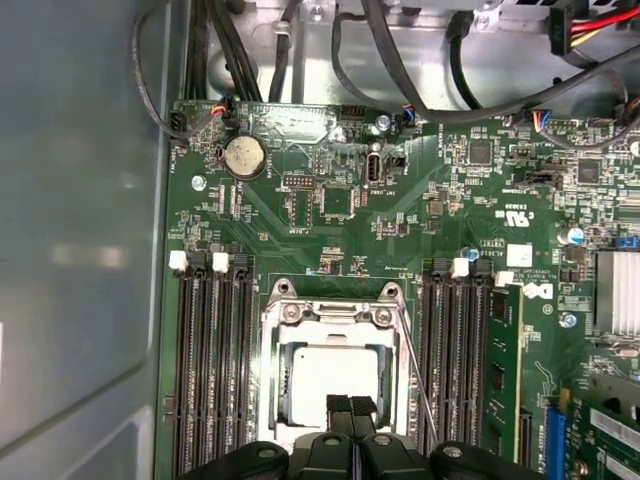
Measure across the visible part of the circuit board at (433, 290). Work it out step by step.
Real span ≈ 22.4 cm
Opposite edges: (164, 290), (593, 290)
Span in pixels = 593 - 164 = 429 px
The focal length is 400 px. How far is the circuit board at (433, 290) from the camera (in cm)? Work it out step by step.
Depth = focal length × real span / span in pixels = 400 × 22.4 / 429 = 20.9 cm
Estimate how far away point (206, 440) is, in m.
0.20
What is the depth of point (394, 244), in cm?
20.5
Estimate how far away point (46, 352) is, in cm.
12.1
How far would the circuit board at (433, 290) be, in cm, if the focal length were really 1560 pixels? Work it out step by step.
Depth = focal length × real span / span in pixels = 1560 × 22.4 / 429 = 81.5 cm
